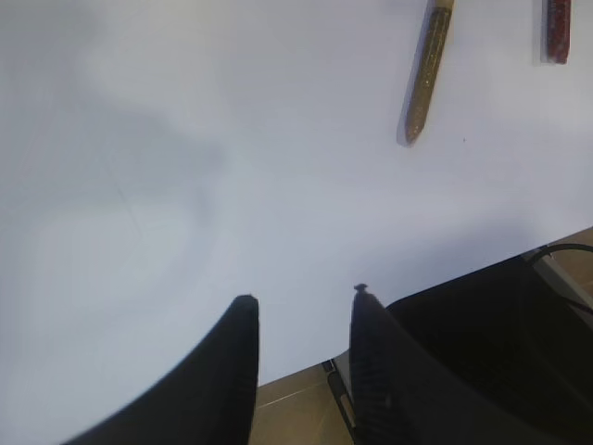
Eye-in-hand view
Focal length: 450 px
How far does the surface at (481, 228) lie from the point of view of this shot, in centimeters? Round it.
35 centimeters
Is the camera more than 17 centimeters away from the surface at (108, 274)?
yes
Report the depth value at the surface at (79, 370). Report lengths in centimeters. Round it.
35 centimeters
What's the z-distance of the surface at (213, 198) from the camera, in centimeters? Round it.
34 centimeters
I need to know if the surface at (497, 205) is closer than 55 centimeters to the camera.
yes
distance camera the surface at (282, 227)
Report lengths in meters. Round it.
0.34 meters
